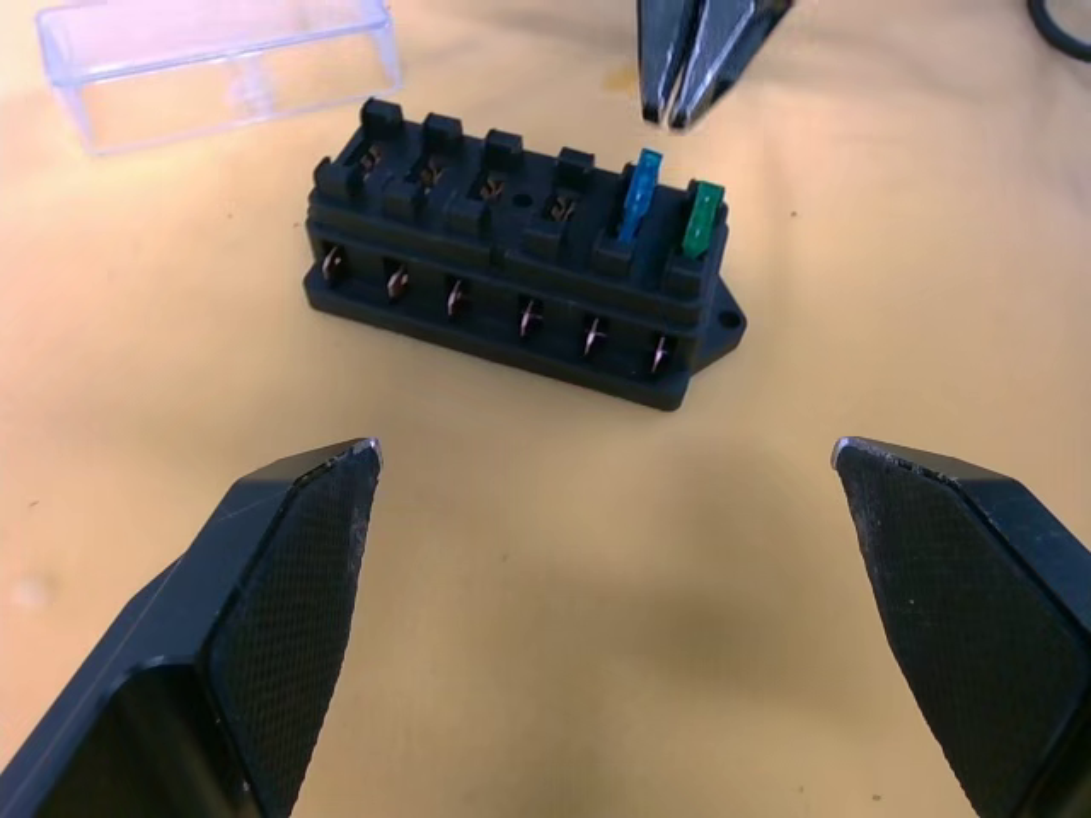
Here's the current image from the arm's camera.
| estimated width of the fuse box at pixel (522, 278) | 5.2 cm. |
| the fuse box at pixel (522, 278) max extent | 10.2 cm. |
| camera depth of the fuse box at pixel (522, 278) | 14.9 cm. |
